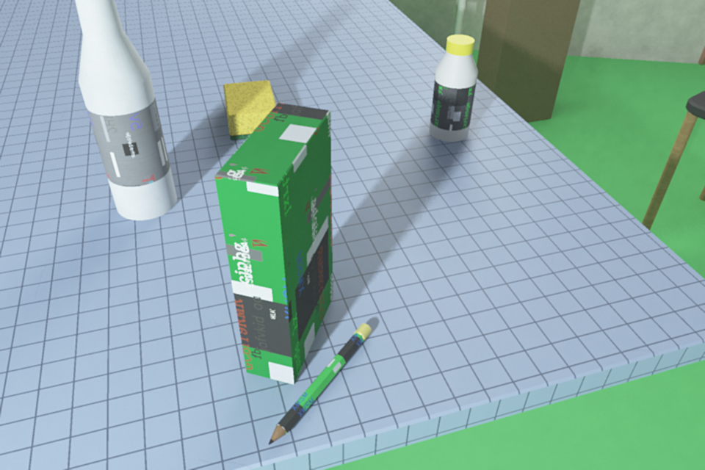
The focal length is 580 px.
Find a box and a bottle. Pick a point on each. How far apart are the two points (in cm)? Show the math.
Box: at (280, 236), depth ≈ 34.1 cm
Bottle: at (454, 90), depth ≈ 66.8 cm
Difference across the image ≈ 23.0 cm
Depth difference = 66.8 - 34.1 = 32.7 cm
Straight-line distance = √(difference across the image² + depth difference²) = √(23.0² + 32.7²) = 40.0 cm
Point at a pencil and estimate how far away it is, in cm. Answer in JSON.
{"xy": [320, 382], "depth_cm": 42.0}
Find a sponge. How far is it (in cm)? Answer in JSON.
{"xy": [247, 106], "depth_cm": 70.2}
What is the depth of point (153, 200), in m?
0.572
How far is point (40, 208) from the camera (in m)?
0.594
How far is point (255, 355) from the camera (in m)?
0.420
